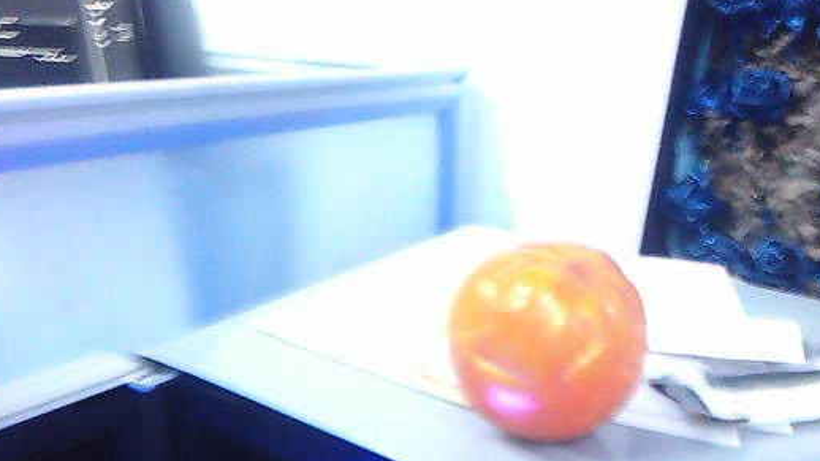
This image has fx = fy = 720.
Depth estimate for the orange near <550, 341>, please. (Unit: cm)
It's roughly 25cm from the lens.
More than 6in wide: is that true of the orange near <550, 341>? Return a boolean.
False
